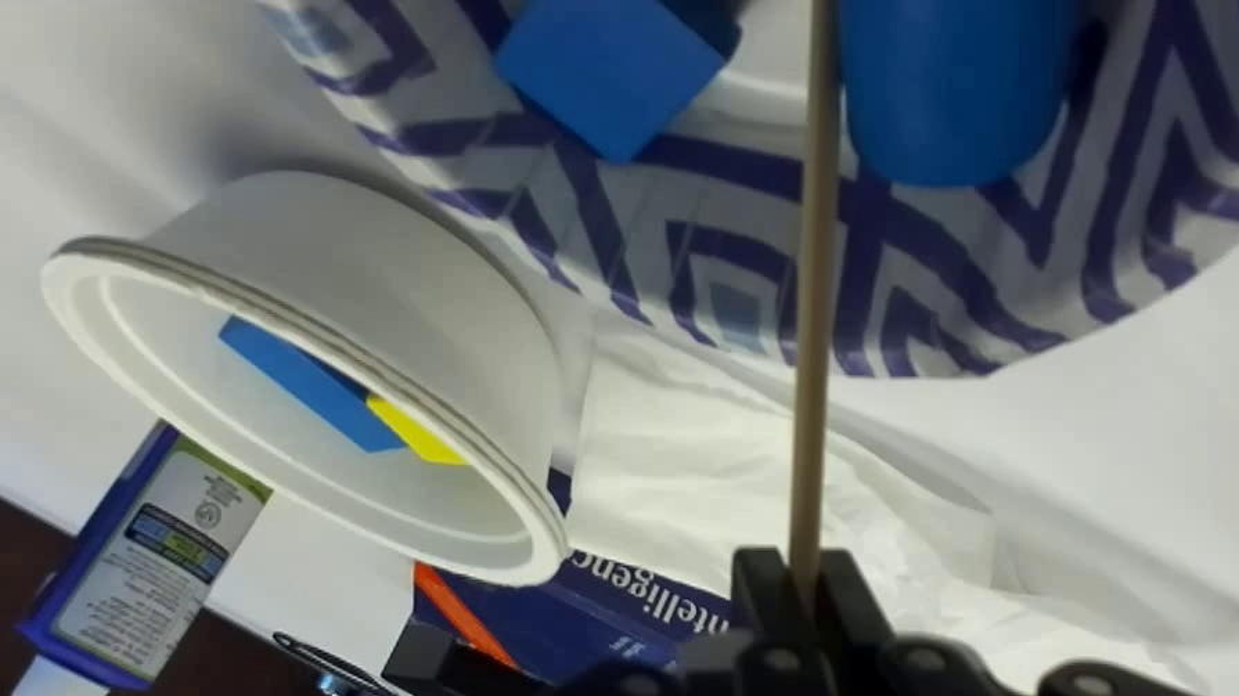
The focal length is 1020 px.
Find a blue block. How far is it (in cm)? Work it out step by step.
Location: (367, 431)
Edge pixels: (232, 318), (400, 447)
Span in the image = √((400 - 232)² + (447 - 318)²) = 212 px
True span ≈ 6.2 cm
Distance = focal length × true span / span in the image = 1020 × 6.2 / 212 = 29.8 cm
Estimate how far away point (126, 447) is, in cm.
72.6
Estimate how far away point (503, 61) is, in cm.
18.4
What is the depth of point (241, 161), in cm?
28.9
